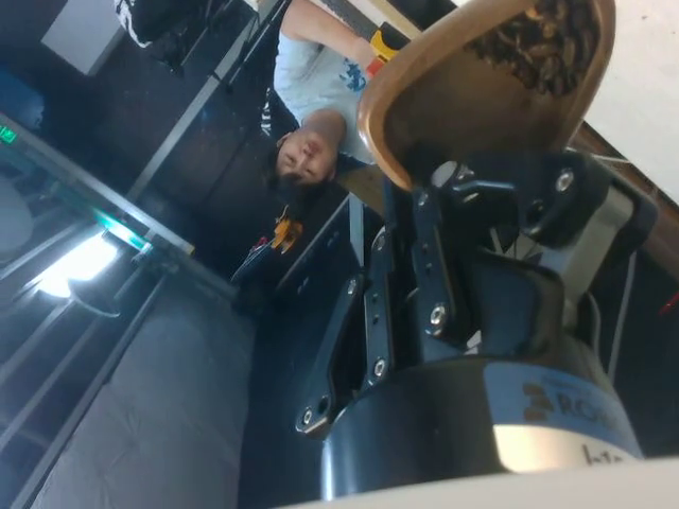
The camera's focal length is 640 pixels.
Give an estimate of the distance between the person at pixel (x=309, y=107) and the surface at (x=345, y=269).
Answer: 2.12 meters
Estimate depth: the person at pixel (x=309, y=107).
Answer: 1.96 meters
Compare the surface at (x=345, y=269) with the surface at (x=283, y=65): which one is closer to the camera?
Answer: the surface at (x=283, y=65)
